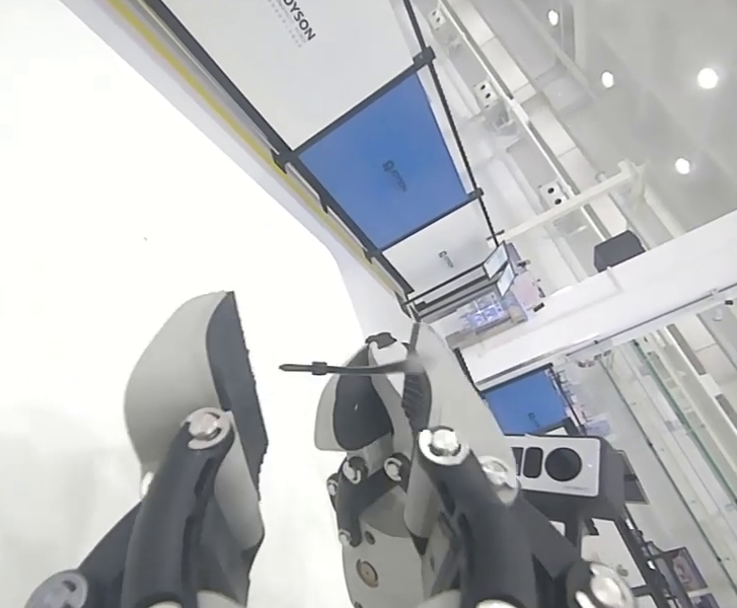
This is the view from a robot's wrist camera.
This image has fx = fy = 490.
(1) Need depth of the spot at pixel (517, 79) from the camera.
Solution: 6.14 m
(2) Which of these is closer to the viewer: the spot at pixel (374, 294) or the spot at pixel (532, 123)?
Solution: the spot at pixel (374, 294)
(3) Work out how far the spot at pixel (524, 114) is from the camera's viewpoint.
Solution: 6.07 m
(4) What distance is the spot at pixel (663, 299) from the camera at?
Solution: 3.91 m
